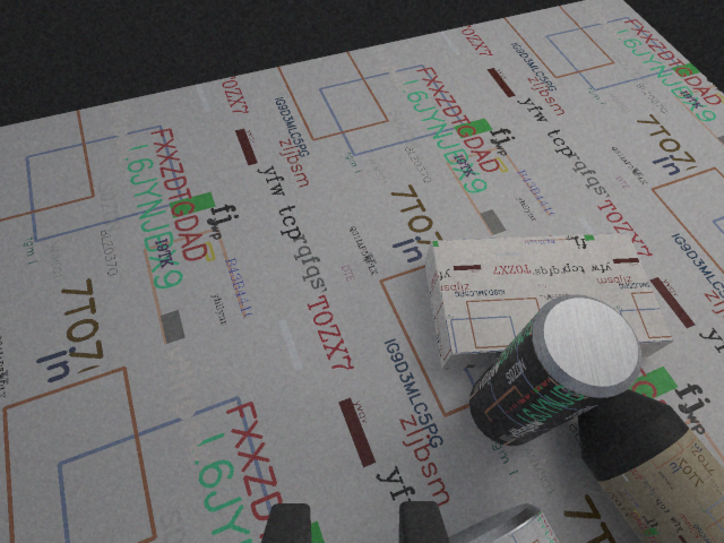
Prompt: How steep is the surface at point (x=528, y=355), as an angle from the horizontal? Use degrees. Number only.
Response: 90

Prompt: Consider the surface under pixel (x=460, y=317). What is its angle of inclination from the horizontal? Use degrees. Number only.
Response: 0

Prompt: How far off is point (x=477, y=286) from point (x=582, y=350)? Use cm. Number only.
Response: 13.3

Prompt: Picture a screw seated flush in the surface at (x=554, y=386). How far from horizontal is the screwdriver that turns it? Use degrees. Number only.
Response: 1

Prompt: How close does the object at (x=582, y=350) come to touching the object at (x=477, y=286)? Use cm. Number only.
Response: 0.5

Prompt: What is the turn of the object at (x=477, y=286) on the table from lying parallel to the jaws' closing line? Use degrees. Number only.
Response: 4

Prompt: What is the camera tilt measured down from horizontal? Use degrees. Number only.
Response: 60

